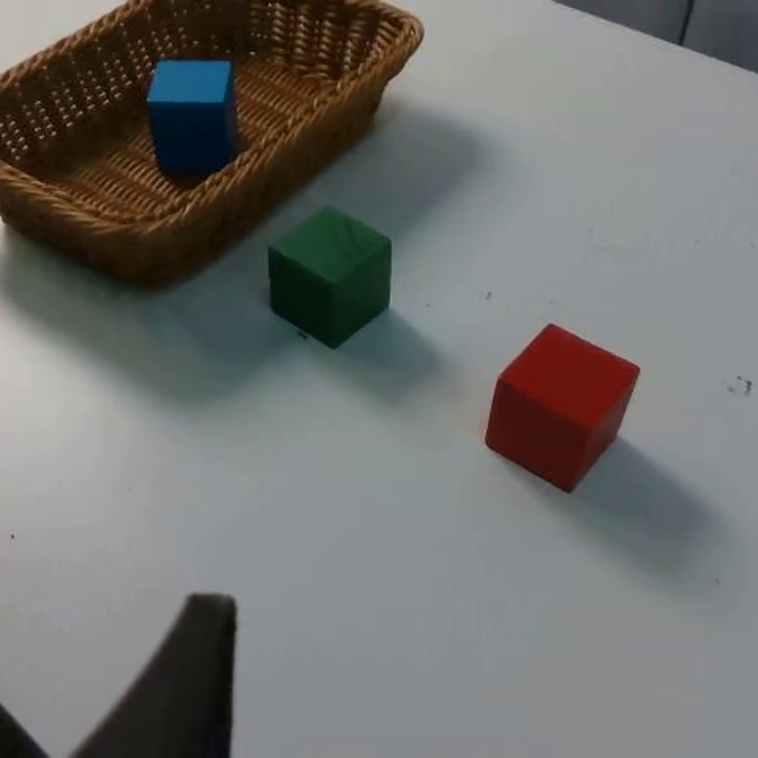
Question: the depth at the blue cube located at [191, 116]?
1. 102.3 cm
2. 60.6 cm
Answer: 2

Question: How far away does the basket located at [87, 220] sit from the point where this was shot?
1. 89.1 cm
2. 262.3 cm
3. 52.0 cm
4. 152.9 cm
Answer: 3

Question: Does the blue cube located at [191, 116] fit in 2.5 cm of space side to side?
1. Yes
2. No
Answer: 2

